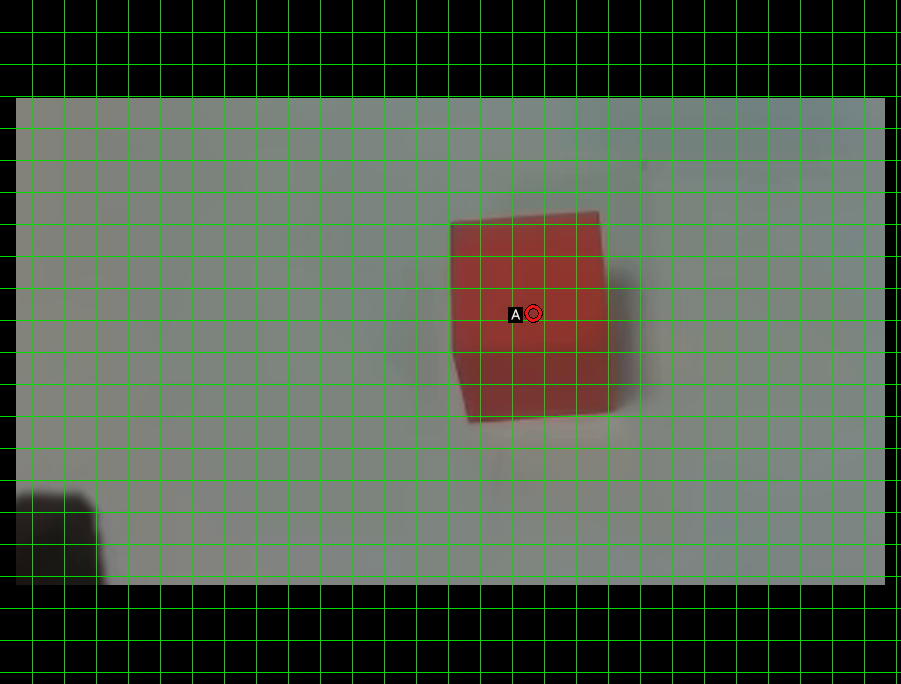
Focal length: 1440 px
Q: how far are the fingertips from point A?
0.245 metres
